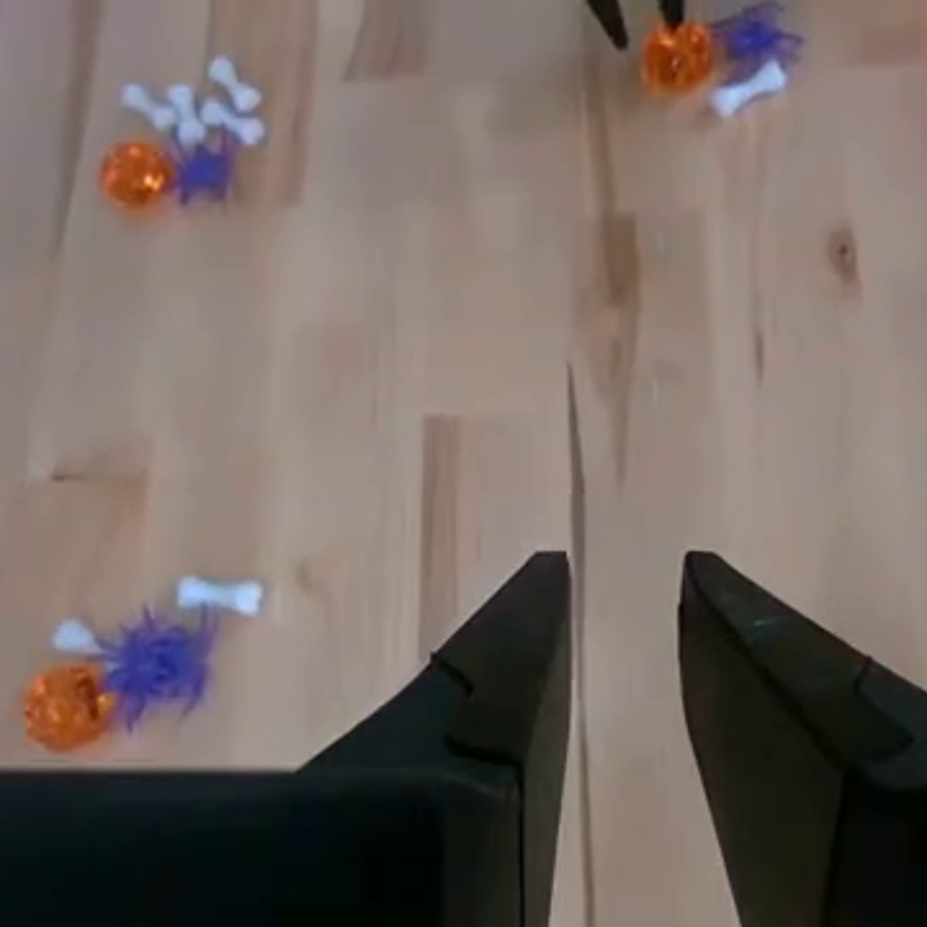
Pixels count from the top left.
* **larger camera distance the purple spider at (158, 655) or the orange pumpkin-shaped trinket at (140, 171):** orange pumpkin-shaped trinket
